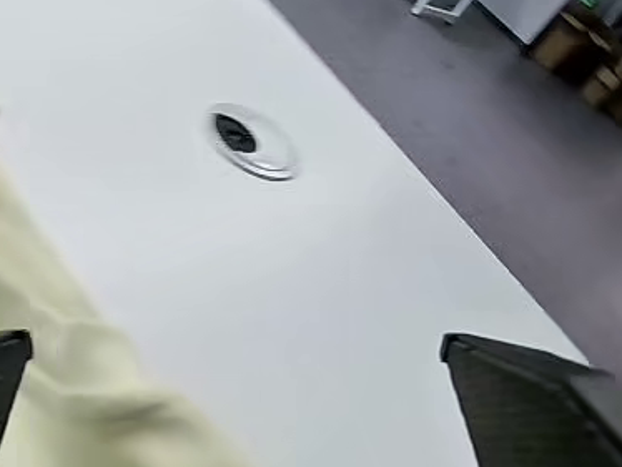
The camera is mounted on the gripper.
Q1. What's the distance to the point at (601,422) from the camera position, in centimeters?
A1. Approx. 6 cm

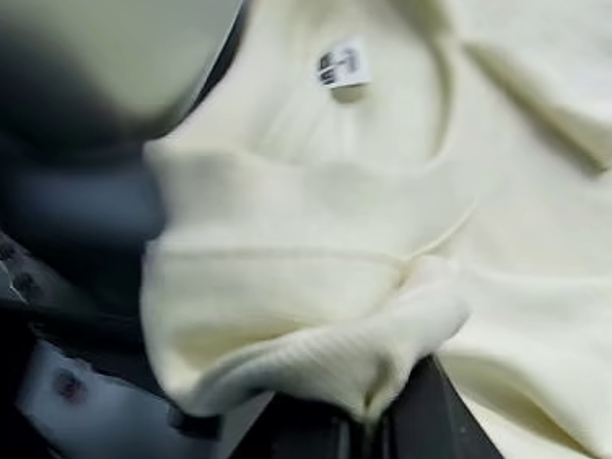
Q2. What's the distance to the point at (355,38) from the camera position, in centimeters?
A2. Approx. 18 cm

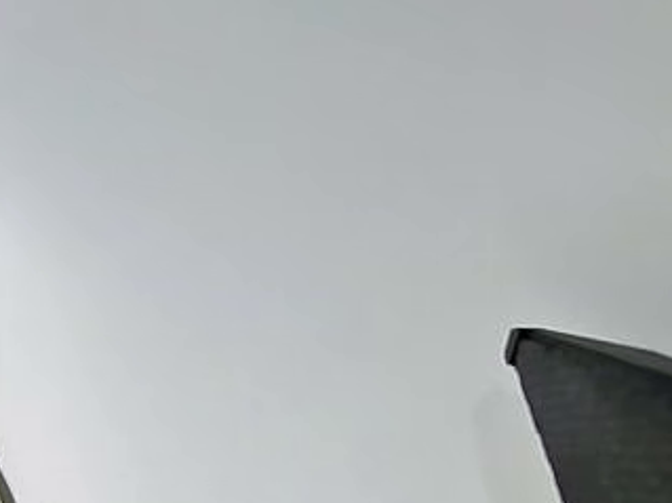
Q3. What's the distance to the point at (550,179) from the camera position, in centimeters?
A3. Approx. 19 cm

